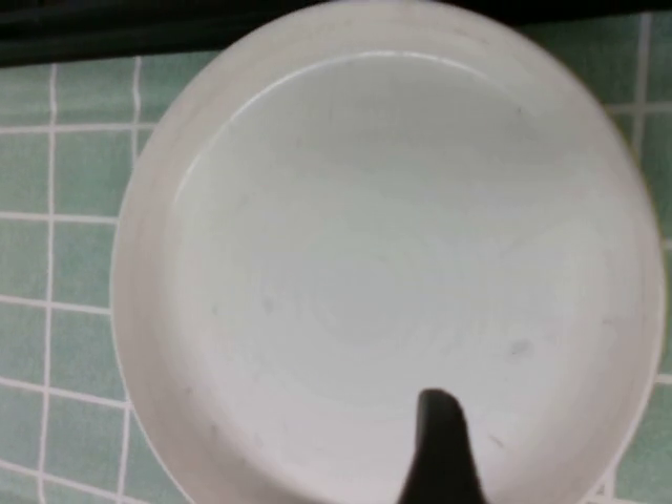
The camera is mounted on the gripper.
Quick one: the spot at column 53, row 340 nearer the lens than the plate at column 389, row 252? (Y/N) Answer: N
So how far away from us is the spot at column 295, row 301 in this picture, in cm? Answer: 26.8 centimeters
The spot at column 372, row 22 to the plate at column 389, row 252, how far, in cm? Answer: 8.7 centimeters
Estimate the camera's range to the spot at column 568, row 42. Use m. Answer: 0.223 meters
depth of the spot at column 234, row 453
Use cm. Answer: 27.4 centimeters
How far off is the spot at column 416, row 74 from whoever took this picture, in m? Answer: 0.240 meters
